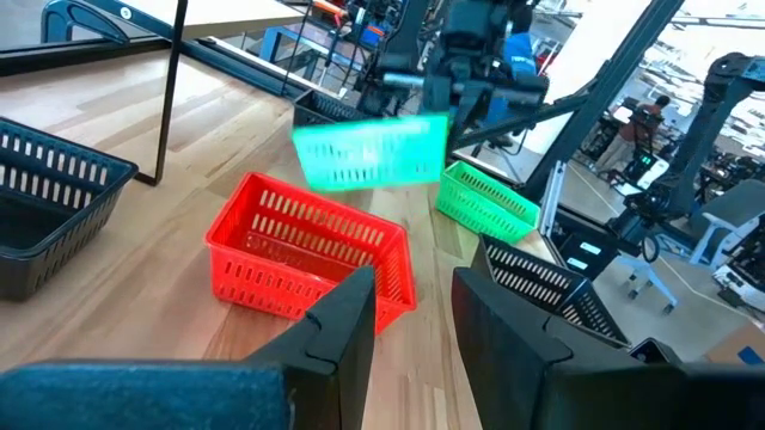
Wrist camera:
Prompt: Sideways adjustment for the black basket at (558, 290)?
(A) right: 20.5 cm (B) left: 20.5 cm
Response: A

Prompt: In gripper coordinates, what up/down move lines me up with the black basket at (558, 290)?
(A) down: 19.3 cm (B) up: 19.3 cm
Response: A

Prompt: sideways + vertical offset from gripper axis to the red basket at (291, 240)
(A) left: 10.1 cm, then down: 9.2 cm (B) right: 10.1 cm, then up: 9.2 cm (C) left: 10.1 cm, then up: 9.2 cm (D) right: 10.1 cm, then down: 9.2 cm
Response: A

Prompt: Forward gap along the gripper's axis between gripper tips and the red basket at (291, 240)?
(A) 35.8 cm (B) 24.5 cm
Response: B

